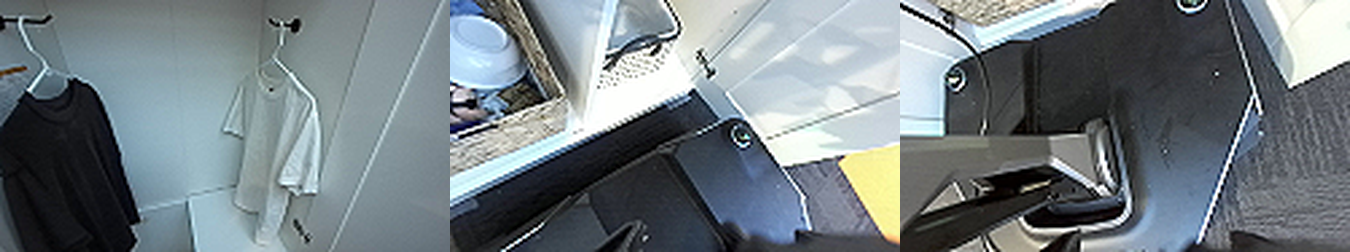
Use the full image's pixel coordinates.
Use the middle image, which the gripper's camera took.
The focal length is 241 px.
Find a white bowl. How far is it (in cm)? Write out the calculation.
Position in the image: (483, 49)
Edge pixels: (487, 20), (487, 90)
Size in the image = 90 - 20 = 70 px
True size: about 15.3 cm
Distance = focal length * true size / size in the image = 241 * 15.3 / 70 = 52.7 cm
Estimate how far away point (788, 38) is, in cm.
53.5
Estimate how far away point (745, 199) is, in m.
0.544
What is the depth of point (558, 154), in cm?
68.0
